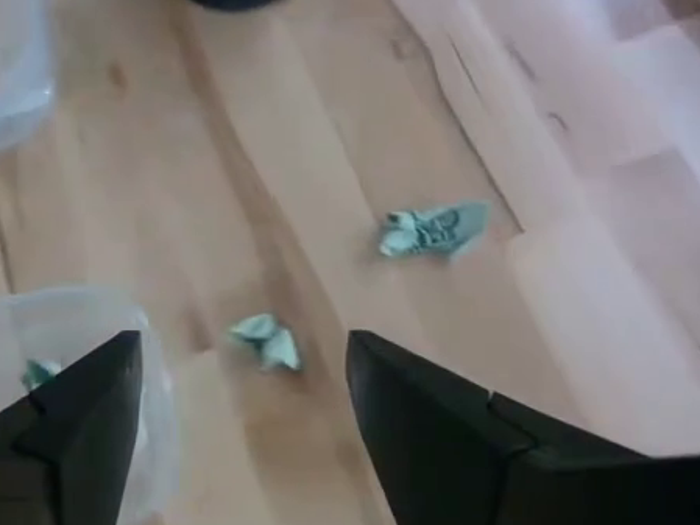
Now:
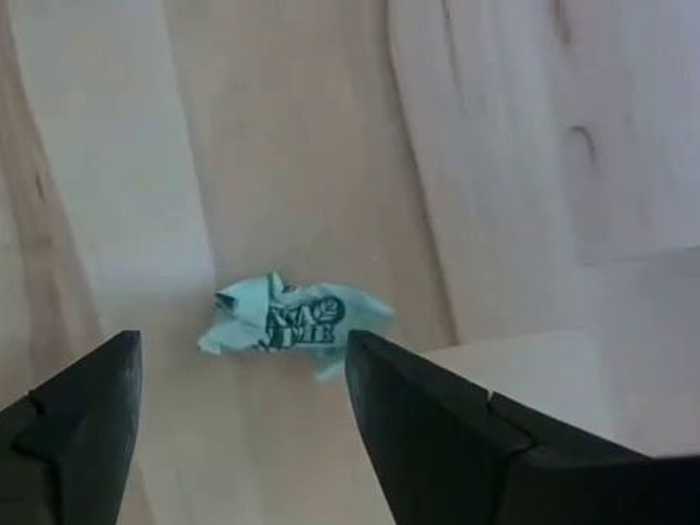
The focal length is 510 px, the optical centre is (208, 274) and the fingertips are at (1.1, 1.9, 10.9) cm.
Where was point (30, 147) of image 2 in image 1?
[248, 170]
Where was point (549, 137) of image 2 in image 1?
[539, 122]
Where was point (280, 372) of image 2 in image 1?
[426, 265]
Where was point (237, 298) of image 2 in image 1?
[400, 215]
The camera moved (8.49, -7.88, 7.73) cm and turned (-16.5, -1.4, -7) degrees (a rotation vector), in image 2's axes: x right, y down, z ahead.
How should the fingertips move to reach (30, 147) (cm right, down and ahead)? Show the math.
In image 1: (248, 170)
Lens distortion: small
Without the rotation = (248, 170) rotated by (16.5, 1.4, 7) degrees = (289, 10)
Disparity in x = 289 - 30 = 259 px
Pixels from centre = 289 - 208 = 81 px
Depth = (focal length * move right - pixels from centre * move ahead) / disparity = (510 * 8.49 - 81 * 7.73) / 259 = (4329.9 - 626.13) / 259 = 3703.77 / 259 = 14.3 cm
Right of the camera = (x - centre x) * depth / focal length = (30 - 208) * 14.3 / 510 = -5.0 cm
Down from the camera = (y - centre y) * depth / focal length = (147 - 274) * 14.3 / 510 = -3.6 cm
Offset = (right, down, depth) - fingertips = (-5.0, -3.6, 14.3) - (1.1, 1.9, 10.9) = (-6.1, -5.5, 3.4) cm
Would the fingertips close on that exact spot? no
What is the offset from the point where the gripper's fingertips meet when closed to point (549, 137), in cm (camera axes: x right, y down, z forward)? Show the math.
In image 1: (539, 122)
Lens distortion: small
Without the rotation = (539, 122) rotated by (16.5, 1.4, 7) degrees = (631, -11)
Disparity in y = -11 - 137 = -148 px
Pixels from centre = -11 - 274 = -285 px
Depth = (focal length * move down - pixels from centre * move ahead) / disparity = (510 * (-7.88) - (-285) * 7.73) / (-148) = (-4018.8 - (-2203.05)) / (-148) = -1815.75 / (-148) = 12.3 cm
Right of the camera ~ 8.4 cm
Down from the camera ~ -3.3 cm
Offset = (right, down, depth) - fingertips = (8.4, -3.3, 12.3) - (1.1, 1.9, 10.9) = (7.3, -5.2, 1.4) cm
Would the fingertips close on that exact spot? no
